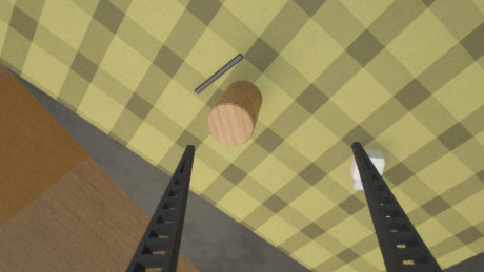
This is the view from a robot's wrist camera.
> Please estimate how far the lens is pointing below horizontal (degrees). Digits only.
58
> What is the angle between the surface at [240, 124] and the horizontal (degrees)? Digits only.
0
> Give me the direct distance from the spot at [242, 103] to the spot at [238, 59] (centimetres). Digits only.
4.8
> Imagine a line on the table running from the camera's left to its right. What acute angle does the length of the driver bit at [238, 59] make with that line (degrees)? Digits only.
40
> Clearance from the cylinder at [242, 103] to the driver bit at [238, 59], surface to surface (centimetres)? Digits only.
1.0
